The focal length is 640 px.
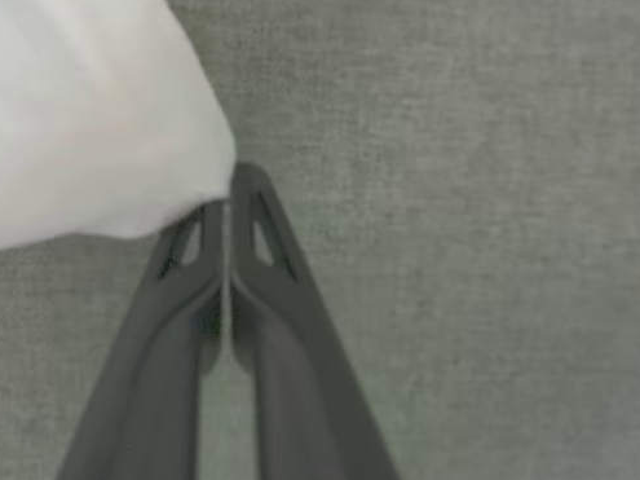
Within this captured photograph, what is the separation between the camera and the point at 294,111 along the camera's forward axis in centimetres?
11.9

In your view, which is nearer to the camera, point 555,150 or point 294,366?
point 294,366

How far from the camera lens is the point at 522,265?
5.56 inches

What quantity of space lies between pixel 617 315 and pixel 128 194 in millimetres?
107

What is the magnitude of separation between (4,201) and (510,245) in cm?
10.0

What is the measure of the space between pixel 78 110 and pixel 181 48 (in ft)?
0.07

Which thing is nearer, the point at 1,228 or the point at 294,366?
the point at 294,366

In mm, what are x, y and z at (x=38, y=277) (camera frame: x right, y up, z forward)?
(-52, -7, 115)

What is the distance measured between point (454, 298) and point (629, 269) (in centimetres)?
3.9

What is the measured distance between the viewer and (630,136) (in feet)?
0.46

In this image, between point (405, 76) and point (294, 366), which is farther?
point (405, 76)

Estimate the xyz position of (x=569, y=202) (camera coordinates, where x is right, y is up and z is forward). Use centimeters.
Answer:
(5.0, 0.8, 14.0)

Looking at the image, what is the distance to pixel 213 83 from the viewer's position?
11.3 cm

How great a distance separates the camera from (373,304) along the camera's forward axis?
0.13 meters

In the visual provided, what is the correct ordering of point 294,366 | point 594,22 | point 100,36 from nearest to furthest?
point 294,366 < point 100,36 < point 594,22

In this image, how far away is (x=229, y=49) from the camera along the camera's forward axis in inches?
4.42

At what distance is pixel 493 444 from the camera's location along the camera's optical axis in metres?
0.15

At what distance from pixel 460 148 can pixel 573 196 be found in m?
0.03

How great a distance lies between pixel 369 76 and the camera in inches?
4.76

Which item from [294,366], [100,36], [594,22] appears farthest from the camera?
[594,22]

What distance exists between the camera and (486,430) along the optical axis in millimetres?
151

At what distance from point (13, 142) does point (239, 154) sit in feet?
0.14

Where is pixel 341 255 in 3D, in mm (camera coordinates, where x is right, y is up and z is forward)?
(4, -3, 130)
